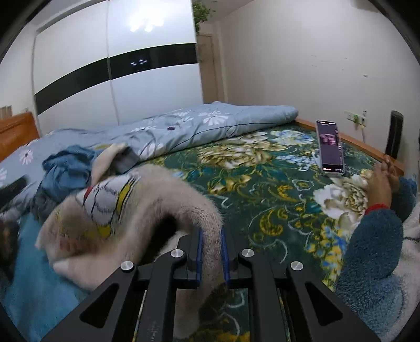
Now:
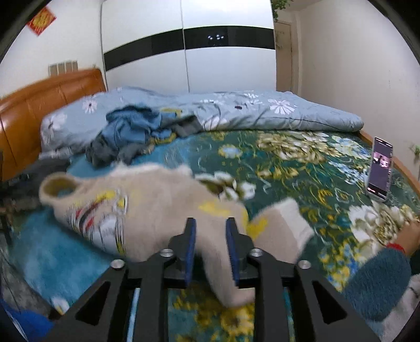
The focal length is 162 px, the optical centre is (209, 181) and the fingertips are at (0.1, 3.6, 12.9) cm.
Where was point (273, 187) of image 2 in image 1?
[232, 200]
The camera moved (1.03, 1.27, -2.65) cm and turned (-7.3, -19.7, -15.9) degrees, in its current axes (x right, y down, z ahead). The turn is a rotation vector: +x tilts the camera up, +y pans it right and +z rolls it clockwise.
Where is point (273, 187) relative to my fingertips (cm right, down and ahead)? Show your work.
Match in image 1: (232, 200)
Lens distortion: too large to triangulate
Depth: about 32.4 cm
Right of the camera: about 13.7 cm
Down from the camera: about 1.1 cm
From the fingertips = (right, down, depth) - fingertips = (13.7, 1.1, 32.4) - (0.1, 3.6, 12.9) = (13.6, -2.5, 19.5) cm
Between the fingers? no
